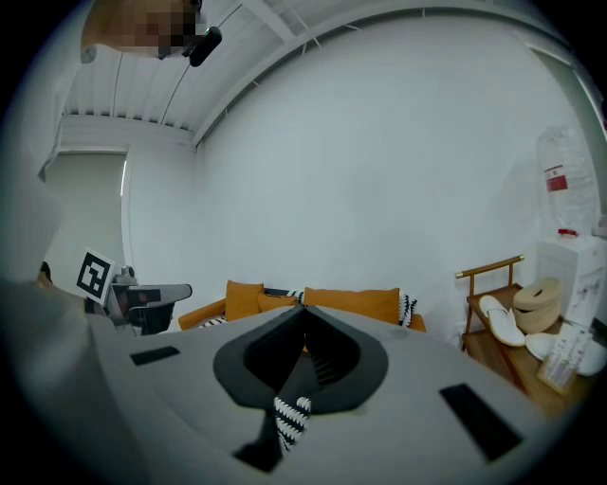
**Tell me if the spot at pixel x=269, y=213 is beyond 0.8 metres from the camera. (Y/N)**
Y

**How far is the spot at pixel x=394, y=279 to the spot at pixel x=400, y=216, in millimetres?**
347 millimetres

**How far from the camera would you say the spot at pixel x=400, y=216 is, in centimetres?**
66.4 centimetres

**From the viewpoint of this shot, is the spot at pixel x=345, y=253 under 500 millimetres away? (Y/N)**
N

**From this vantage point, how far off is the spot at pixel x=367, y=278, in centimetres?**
77.9 centimetres

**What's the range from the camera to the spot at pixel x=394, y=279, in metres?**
0.702 metres

